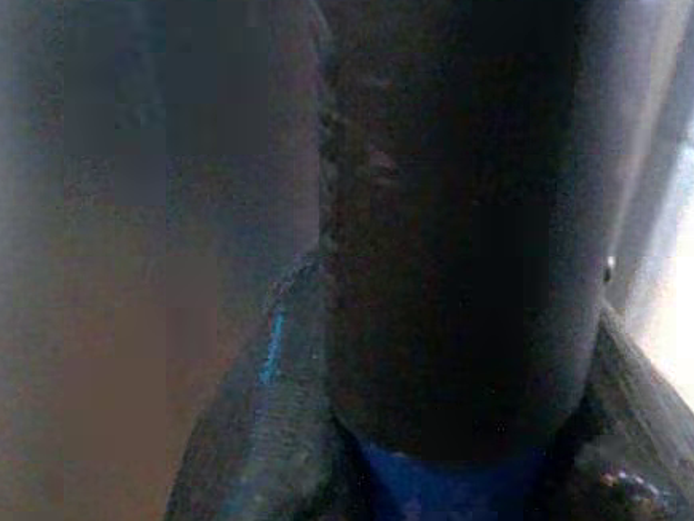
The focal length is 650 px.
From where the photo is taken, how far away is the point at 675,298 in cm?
63.3

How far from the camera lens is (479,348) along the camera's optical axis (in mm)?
54

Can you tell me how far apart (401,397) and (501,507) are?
18 mm

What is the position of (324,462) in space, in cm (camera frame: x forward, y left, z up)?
(6.0, 0.2, -1.8)

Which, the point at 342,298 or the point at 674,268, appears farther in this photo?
the point at 674,268

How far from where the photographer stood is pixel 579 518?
2.43 inches

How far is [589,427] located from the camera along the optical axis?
0.061 m

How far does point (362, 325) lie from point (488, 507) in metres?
0.023

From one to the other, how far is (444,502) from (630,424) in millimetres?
19

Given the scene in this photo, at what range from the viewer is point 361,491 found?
64mm

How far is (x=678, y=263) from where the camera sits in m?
0.623

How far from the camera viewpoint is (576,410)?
6.3 cm

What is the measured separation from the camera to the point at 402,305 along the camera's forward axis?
2.12 inches

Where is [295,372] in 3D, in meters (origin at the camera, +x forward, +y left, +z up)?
(0.065, 0.005, -0.011)

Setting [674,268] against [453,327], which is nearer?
[453,327]

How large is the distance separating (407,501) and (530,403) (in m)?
0.016

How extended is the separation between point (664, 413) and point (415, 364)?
0.026m

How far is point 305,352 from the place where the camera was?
0.067m

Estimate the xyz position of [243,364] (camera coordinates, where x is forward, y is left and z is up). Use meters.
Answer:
(0.070, 0.011, -0.011)
